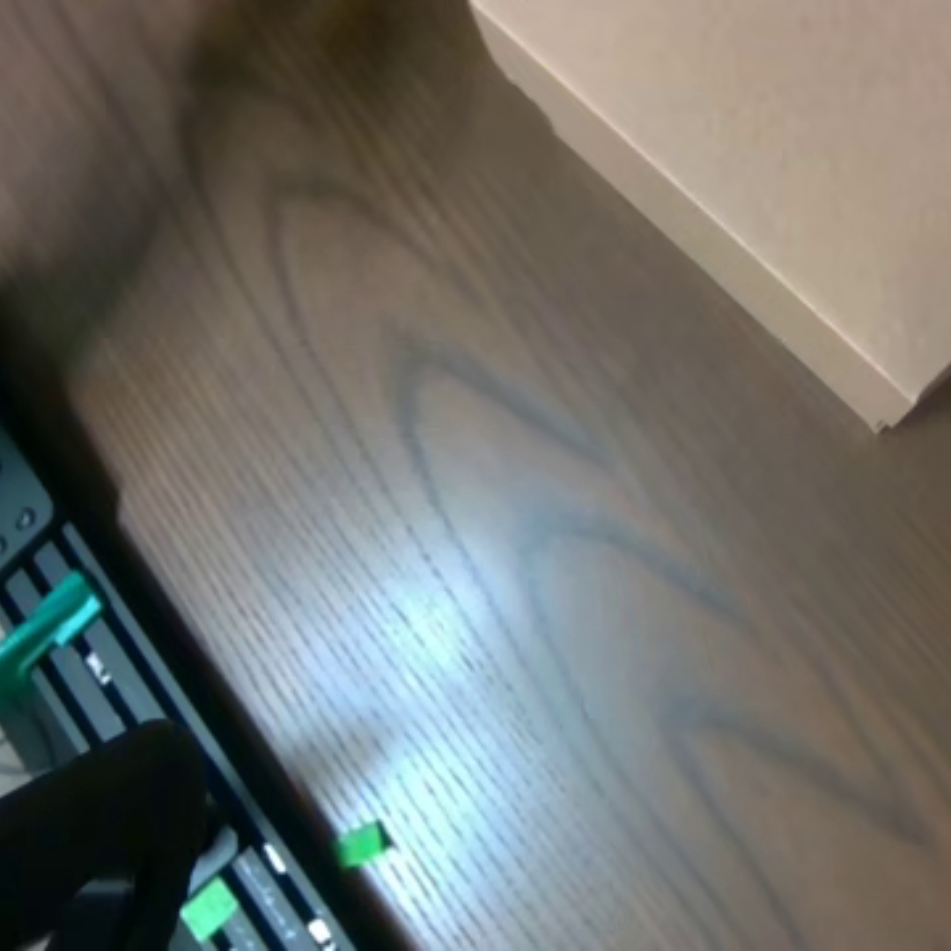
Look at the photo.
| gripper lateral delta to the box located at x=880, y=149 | 8.0 cm right |
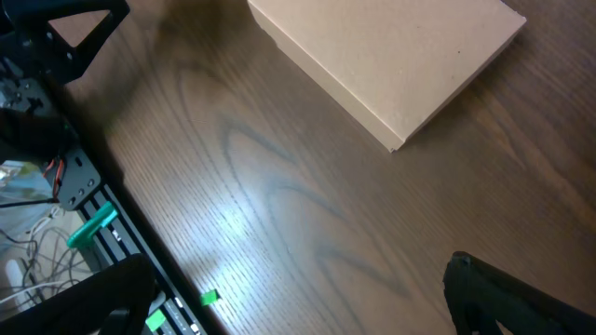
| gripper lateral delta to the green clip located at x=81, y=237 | 27.4 cm left |
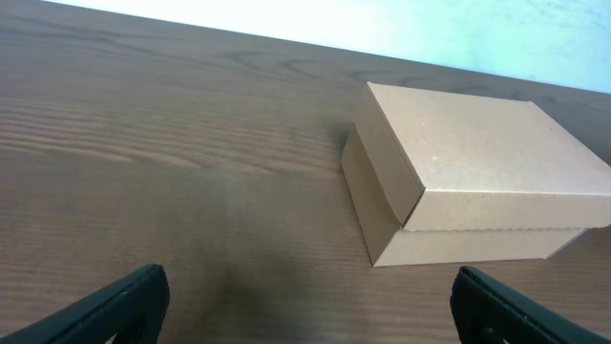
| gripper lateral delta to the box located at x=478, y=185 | 11.4 cm right |
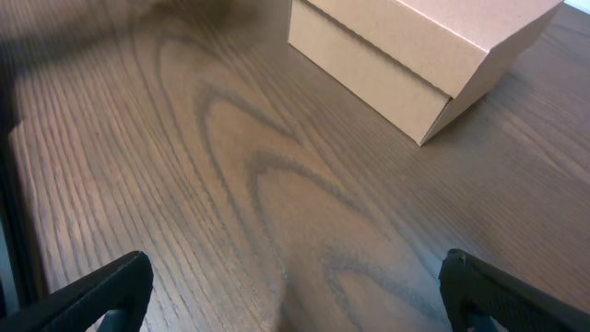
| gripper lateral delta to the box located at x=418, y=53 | 9.4 cm right |
